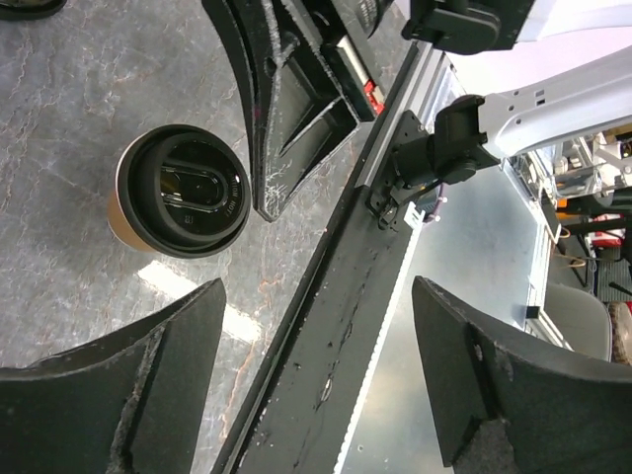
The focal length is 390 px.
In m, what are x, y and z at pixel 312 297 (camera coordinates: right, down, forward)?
(-0.010, 0.067, 0.438)

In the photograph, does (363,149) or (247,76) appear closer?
(247,76)

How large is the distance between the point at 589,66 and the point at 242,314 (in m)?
0.41

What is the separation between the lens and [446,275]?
2.052 ft

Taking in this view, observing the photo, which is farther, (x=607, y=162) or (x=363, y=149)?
(x=607, y=162)

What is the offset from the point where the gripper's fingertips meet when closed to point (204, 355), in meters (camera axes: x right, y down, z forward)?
(-0.035, 0.018, -0.027)

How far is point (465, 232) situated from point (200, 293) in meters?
0.64

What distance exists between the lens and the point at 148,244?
245 mm

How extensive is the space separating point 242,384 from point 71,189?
22.4cm

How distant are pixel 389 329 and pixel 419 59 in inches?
18.13

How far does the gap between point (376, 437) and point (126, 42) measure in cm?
49.8

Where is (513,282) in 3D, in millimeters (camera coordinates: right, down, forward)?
(390, 91, 786)

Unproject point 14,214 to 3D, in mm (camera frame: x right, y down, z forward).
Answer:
(-217, -17, 270)

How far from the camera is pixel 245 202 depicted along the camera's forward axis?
270mm

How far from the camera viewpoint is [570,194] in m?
1.10

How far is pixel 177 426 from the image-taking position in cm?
10.0

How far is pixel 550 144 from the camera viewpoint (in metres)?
0.43

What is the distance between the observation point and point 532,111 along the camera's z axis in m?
0.40

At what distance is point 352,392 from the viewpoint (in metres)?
0.45

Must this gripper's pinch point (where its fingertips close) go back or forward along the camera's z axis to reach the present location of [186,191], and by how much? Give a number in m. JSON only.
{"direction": "forward", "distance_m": 0.093}

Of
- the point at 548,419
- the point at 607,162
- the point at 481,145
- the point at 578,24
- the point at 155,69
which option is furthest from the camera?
the point at 607,162

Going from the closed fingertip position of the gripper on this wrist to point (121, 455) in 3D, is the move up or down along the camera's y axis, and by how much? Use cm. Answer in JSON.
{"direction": "down", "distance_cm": 2.3}

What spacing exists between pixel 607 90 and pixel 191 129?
0.37m

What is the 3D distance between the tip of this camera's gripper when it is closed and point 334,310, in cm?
31.3

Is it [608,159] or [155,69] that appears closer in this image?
[155,69]

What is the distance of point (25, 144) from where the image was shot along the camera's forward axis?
280 mm

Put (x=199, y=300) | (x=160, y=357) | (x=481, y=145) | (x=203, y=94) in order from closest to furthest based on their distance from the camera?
(x=160, y=357), (x=199, y=300), (x=203, y=94), (x=481, y=145)
